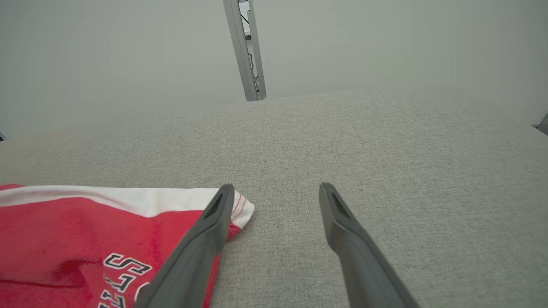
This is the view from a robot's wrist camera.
The surface at 220,208 is at a depth of 3.5 inches.
The depth at the surface at 360,107 is 12.0 inches.
The surface at 312,239 has a depth from the camera of 6.3 inches.
Between the surface at 416,99 and the surface at 221,205, the one lying at greater depth is the surface at 416,99.
